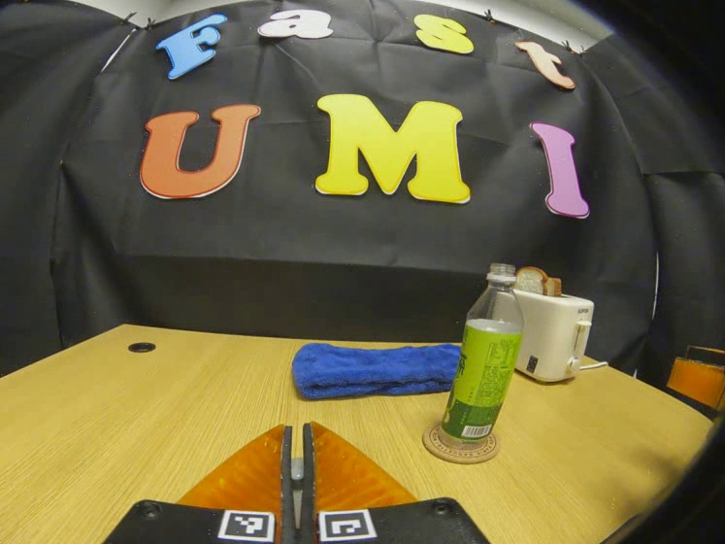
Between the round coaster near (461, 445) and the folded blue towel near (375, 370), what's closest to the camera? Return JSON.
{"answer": "round coaster"}

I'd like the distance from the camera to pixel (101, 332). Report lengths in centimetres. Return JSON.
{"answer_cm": 57.3}

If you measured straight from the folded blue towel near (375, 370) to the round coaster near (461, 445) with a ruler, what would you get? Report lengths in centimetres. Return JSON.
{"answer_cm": 17.5}

